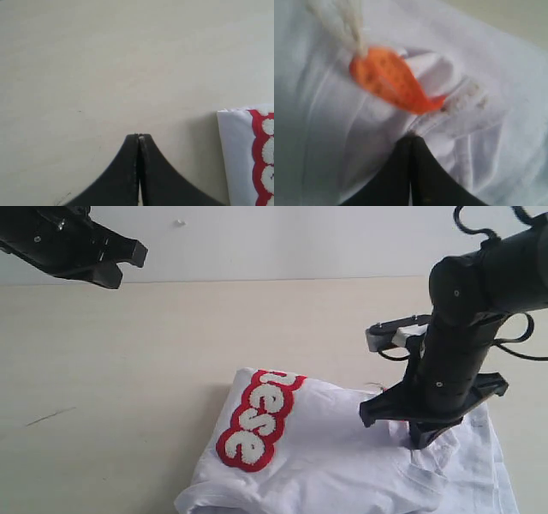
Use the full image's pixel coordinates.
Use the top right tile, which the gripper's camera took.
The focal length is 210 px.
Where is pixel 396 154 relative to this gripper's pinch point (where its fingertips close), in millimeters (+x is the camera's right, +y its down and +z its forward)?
(-6, -5, -26)

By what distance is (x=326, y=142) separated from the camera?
10.4cm

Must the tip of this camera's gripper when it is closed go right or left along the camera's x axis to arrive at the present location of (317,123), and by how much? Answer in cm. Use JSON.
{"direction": "left", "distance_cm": 4.4}

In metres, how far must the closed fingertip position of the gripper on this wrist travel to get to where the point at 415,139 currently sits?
0.013

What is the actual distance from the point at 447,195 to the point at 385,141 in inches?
2.04

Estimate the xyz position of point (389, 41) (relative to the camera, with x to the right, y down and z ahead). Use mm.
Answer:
(-11, -27, 106)

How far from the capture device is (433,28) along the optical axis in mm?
114

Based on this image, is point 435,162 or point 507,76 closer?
point 435,162

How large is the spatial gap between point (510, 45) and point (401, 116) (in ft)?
0.252

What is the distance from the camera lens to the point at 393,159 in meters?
0.091

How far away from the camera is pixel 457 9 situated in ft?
0.387

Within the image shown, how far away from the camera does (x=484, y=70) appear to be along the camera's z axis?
121mm

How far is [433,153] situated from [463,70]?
50 mm

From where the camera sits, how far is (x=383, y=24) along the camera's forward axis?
0.105m

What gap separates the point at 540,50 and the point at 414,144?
0.312ft

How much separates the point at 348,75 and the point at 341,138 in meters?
0.031

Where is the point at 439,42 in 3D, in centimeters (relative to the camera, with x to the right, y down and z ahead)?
(1.6, -2.9, 11.4)

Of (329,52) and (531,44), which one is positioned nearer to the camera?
(329,52)

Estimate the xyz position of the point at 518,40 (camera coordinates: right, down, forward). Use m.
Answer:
(0.064, -0.033, 0.126)

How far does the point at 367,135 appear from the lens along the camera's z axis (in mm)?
109

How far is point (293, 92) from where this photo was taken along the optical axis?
0.096 meters

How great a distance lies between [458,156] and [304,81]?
9.3 centimetres

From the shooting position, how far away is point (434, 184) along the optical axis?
7.3 cm
